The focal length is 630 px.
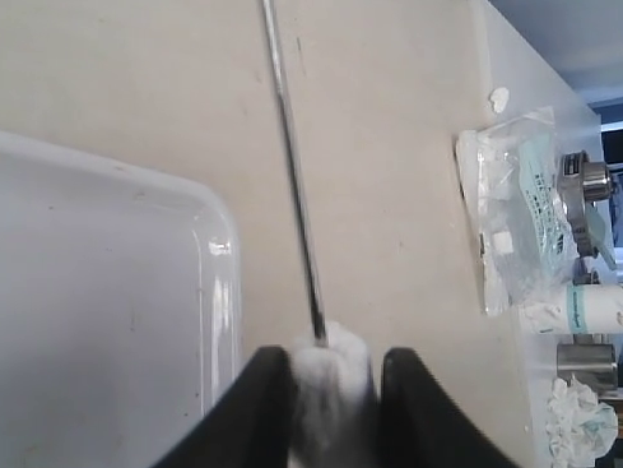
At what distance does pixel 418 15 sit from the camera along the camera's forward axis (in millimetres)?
610

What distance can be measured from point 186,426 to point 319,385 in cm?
16.6

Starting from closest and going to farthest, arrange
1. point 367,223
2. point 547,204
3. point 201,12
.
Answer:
point 201,12 < point 367,223 < point 547,204

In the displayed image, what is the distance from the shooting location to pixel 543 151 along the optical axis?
76.8 cm

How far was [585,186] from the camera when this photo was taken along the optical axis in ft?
3.64

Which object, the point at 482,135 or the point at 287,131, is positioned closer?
the point at 287,131

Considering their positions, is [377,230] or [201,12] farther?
[377,230]

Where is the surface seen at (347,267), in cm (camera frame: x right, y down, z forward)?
(2.4, 2.2, 41.4)

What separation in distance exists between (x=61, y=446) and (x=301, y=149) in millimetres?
220

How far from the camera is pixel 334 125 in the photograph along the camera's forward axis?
1.391ft

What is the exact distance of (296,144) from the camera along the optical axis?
1.227ft

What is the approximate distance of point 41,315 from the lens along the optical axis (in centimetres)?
21.4

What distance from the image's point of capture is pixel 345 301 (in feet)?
1.33

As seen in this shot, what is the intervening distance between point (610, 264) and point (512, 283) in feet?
2.10

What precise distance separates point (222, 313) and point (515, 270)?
1.639 ft

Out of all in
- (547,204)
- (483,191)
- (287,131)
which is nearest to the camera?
(287,131)

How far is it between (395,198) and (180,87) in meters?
0.25

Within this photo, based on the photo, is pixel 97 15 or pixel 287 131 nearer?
pixel 97 15

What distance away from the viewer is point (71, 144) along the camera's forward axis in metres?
0.24

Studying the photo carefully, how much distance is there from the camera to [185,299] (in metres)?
0.27

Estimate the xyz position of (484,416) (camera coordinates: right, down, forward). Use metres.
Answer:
(0.174, 0.183, 0.630)

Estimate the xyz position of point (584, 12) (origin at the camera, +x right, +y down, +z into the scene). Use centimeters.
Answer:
(54.0, -43.9, 122.9)

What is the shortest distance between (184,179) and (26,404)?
0.11 m
